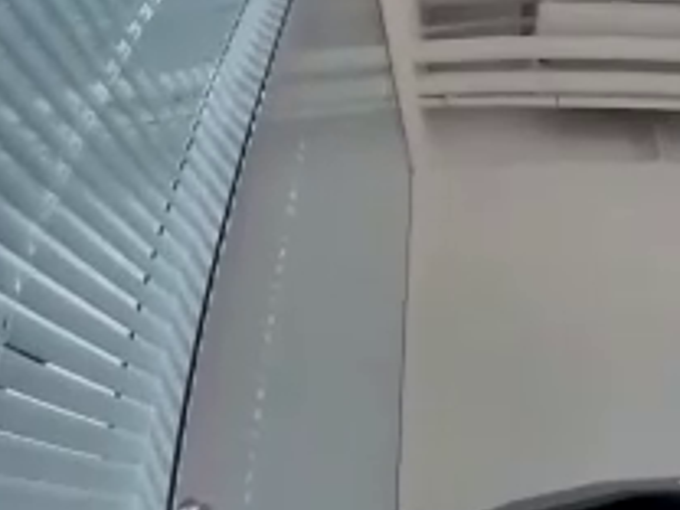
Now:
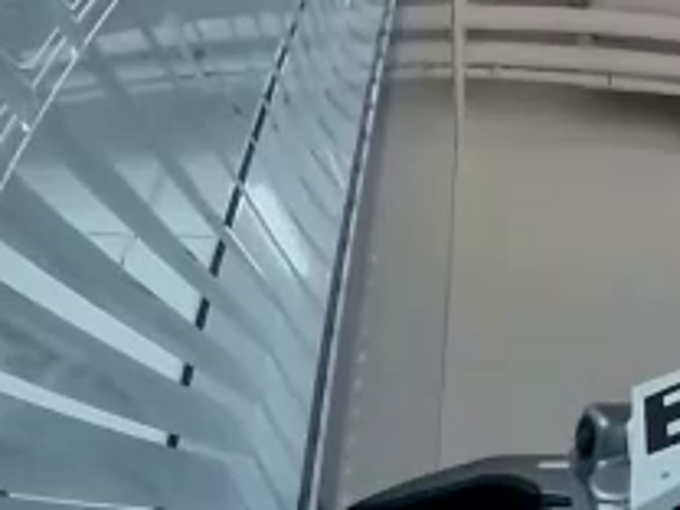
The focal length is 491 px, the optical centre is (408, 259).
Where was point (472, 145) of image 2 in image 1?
[435, 170]
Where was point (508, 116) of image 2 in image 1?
[467, 138]
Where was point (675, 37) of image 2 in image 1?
[618, 57]
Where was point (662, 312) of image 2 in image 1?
[618, 321]
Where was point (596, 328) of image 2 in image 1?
[554, 341]
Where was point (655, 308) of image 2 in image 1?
[611, 319]
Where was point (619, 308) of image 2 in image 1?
[576, 321]
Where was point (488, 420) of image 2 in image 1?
[454, 432]
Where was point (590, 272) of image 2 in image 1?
[547, 287]
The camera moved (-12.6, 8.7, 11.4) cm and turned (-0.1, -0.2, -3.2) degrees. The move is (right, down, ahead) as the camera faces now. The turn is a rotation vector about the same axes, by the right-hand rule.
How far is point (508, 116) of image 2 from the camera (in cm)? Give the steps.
Match in image 1: (467, 138)
Lens distortion: small
Without the rotation = (467, 138) rotated by (0.1, 0.2, 3.2) degrees = (475, 141)
Parallax in x = 475 - 508 = -33 px
Pixels from centre = 475 - 408 = 67 px
Depth = (focal length * move right - pixels from centre * move ahead) / parallax = (491 * (-12.6) - 67 * 11.4) / (-33) = (-6186.6 - 763.8) / (-33) = -6950.4 / (-33) = 210.6 cm
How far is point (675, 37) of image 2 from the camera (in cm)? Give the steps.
Match in image 1: (618, 57)
Lens distortion: too large to triangulate
Estimated depth ~ 153.7 cm
